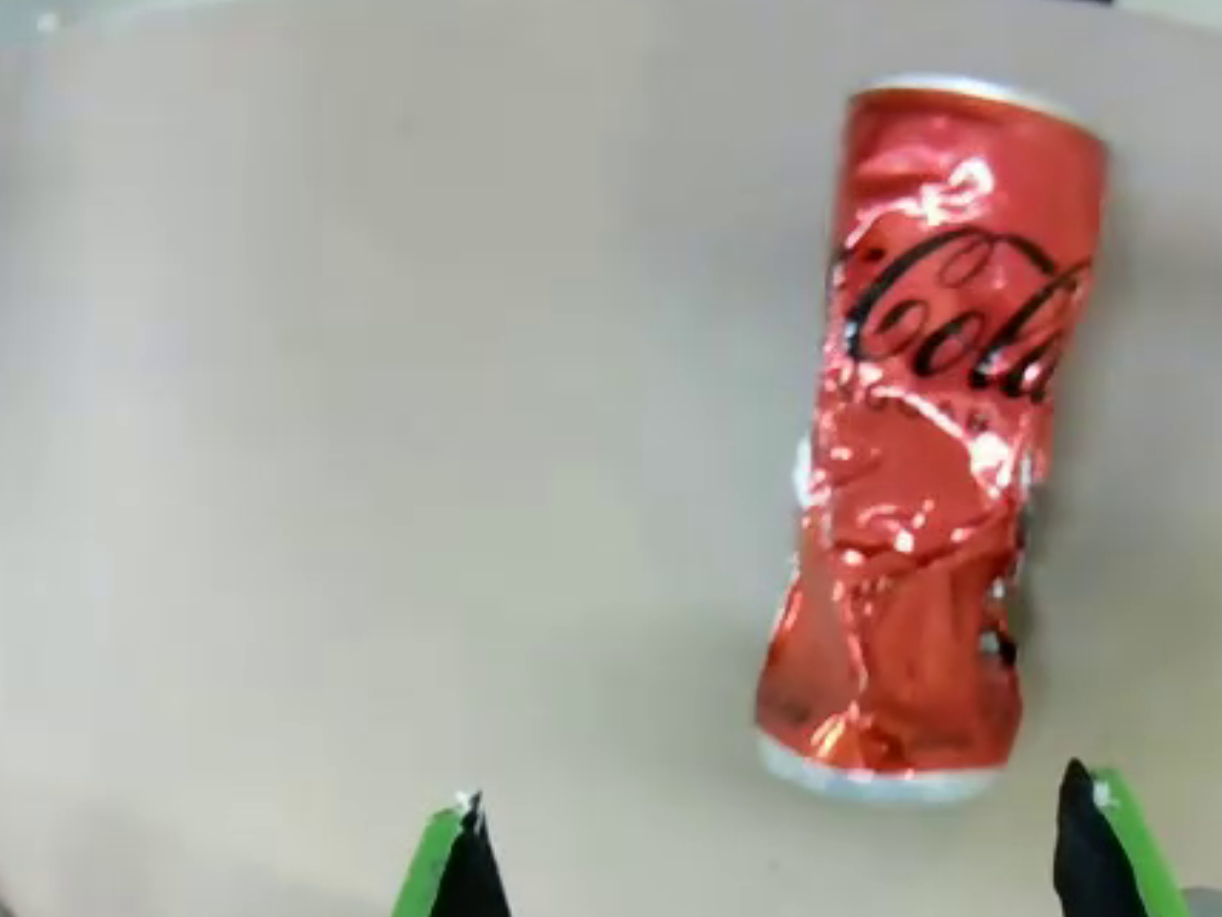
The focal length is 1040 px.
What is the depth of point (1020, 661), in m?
0.217
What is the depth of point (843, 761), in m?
0.179
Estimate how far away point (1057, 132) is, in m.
0.160
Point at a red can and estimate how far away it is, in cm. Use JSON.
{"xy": [972, 187], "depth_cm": 16.2}
